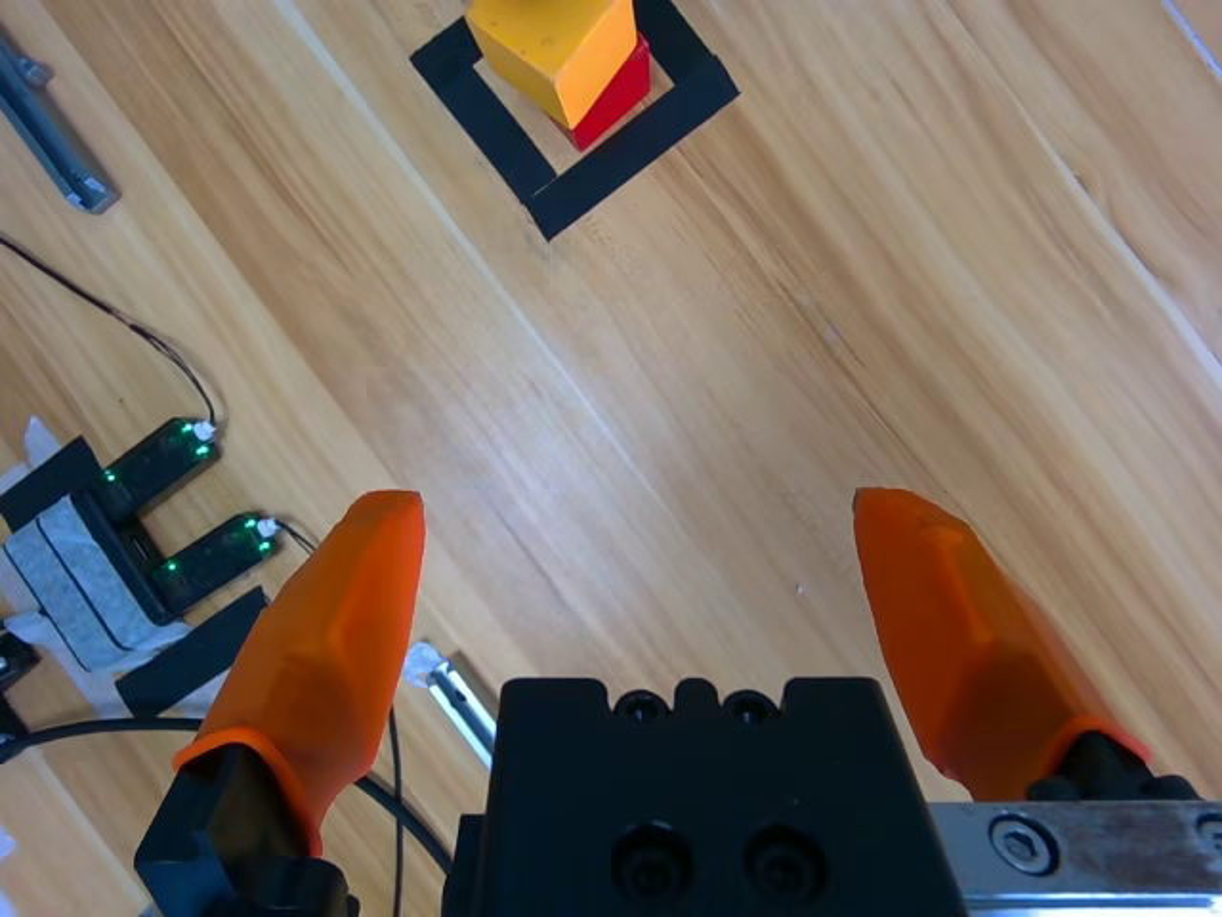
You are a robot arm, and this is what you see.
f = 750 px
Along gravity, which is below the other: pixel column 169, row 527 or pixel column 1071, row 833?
pixel column 169, row 527
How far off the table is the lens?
327 millimetres
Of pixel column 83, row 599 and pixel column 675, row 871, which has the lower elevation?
pixel column 83, row 599
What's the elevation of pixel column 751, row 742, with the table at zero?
252 millimetres
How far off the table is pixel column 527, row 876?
267 millimetres
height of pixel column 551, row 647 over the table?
0 millimetres
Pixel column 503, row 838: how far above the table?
264 millimetres
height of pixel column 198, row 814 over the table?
257 millimetres
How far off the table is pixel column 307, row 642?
234 millimetres
